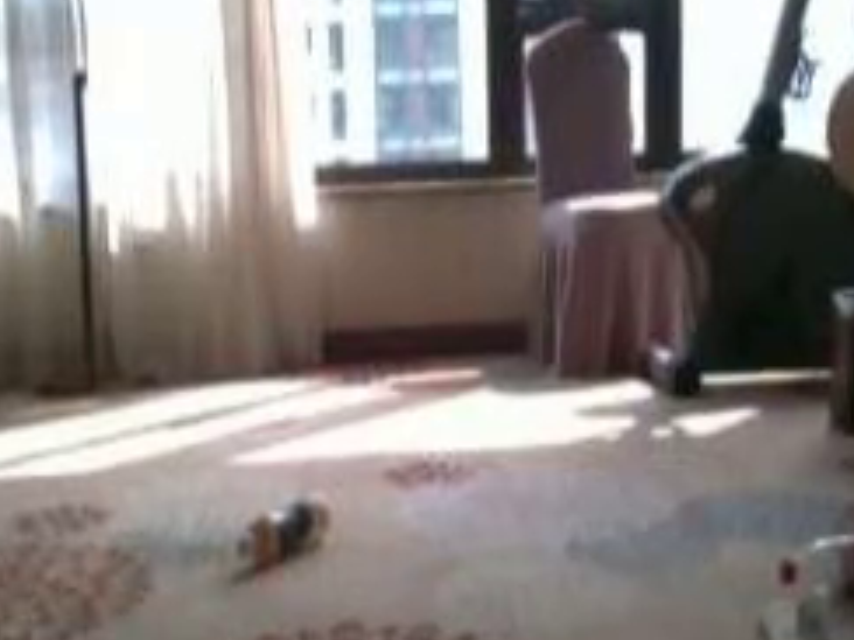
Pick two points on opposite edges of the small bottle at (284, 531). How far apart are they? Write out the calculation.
True size ≈ 18.3 cm
Edges: (238, 555), (326, 511)
Apparent size = √((326 - 238)² + (555 - 511)²) = 98 px
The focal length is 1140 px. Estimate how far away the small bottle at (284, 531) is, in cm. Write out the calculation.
Distance = focal length × true size / apparent size = 1140 × 18.3 / 98 = 212.9 cm
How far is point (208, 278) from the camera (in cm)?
401.3
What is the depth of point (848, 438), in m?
2.750
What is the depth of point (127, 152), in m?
3.951
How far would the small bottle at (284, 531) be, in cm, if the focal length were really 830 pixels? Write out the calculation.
Distance = focal length × true size / apparent size = 830 × 18.3 / 98 = 155.0 cm
